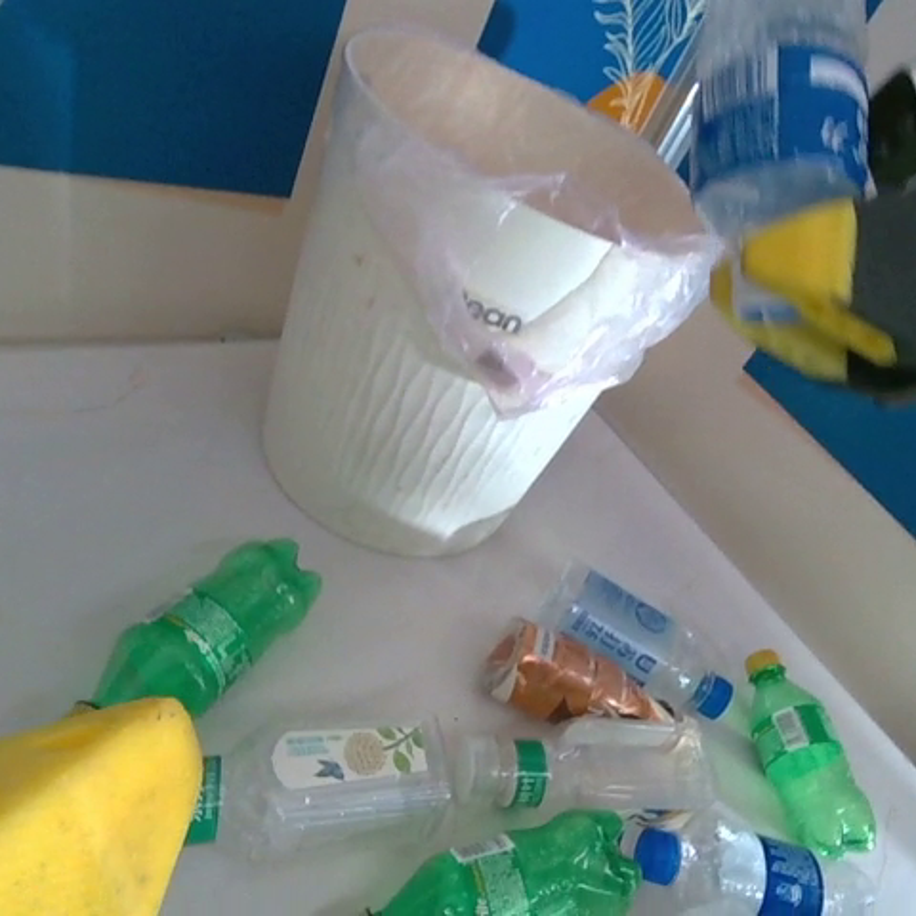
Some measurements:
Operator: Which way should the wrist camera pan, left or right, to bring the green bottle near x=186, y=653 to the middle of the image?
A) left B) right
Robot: A
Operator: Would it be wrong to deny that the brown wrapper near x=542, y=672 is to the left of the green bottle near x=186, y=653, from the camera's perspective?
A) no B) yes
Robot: A
